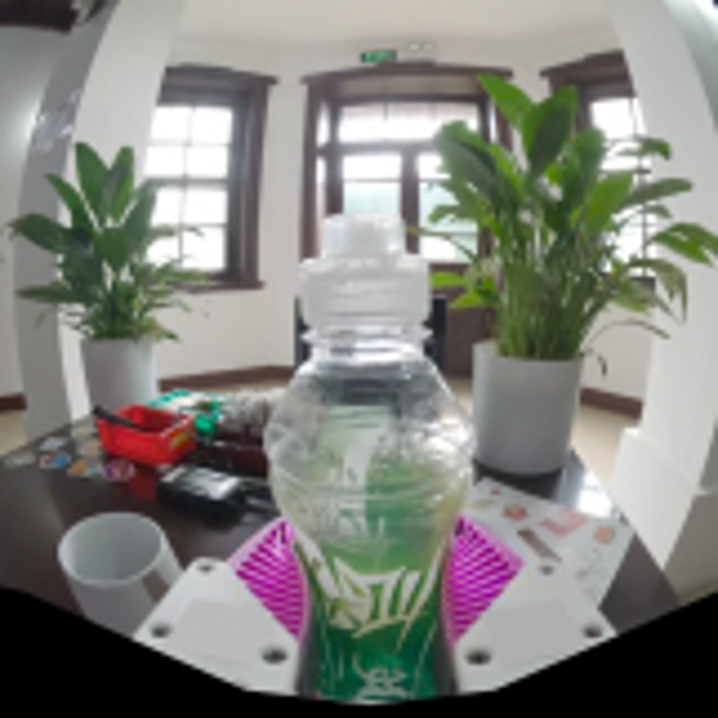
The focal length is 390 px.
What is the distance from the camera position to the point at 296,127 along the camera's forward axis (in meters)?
3.035

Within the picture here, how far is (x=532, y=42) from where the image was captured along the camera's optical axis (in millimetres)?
2384

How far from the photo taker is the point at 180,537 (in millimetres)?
321

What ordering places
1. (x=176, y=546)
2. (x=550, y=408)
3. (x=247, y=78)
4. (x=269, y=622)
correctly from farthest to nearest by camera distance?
1. (x=247, y=78)
2. (x=550, y=408)
3. (x=176, y=546)
4. (x=269, y=622)

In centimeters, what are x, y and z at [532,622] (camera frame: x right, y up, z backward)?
(3.9, -6.1, -6.7)

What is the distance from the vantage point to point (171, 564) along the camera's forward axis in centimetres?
20.4

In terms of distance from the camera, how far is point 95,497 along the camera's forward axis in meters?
0.361

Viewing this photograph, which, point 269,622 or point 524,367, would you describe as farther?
point 524,367

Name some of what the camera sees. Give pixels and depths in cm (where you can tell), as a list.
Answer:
- white cup [118, 559]: 22.0 cm
- dark table [6, 524]
- clear plastic bottle [367, 457]

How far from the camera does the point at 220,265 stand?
3289mm

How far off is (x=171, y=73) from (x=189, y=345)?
242.4 centimetres

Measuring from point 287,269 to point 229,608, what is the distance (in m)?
3.500

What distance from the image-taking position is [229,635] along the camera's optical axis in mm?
65

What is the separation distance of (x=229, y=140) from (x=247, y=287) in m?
1.422

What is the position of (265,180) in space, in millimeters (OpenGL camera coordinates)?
(-847, 1582, -3150)

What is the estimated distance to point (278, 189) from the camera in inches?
125.74

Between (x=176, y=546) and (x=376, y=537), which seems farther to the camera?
(x=176, y=546)

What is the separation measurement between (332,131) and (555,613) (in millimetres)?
3844
